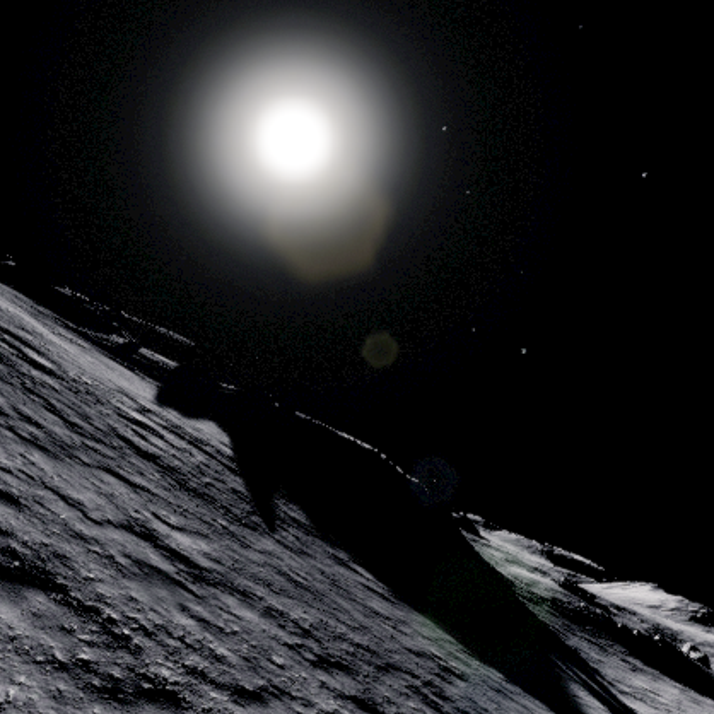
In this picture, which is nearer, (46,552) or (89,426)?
(46,552)

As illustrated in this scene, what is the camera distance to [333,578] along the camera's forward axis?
554 inches

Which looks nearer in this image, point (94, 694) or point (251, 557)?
point (94, 694)

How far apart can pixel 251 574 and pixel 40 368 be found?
1119cm

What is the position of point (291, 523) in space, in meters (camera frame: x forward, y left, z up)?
(17.43, 2.06, -5.47)

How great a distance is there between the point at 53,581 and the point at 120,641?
3.90 ft

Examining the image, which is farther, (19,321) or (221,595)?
(19,321)

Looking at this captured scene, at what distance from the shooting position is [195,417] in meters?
27.4

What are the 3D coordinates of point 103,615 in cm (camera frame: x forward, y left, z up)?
(660, 303, -316)

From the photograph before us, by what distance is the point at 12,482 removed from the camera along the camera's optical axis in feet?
29.0

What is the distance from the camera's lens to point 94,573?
24.6 feet

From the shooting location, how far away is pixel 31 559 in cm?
697

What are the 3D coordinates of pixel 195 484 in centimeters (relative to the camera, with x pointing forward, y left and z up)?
(1518, 436, -359)

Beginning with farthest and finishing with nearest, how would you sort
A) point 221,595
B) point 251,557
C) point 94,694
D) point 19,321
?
point 19,321 → point 251,557 → point 221,595 → point 94,694

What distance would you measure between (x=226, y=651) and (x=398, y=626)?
7112 millimetres

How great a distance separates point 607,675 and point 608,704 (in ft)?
26.0

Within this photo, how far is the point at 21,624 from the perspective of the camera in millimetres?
5663

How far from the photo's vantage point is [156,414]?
22.1 m

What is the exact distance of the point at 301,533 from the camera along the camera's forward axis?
16890mm

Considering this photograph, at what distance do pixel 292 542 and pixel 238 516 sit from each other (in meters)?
1.82

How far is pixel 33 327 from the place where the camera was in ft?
81.5

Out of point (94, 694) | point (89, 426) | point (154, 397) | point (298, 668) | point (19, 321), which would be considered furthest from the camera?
point (154, 397)

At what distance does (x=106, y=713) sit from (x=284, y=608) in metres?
5.29
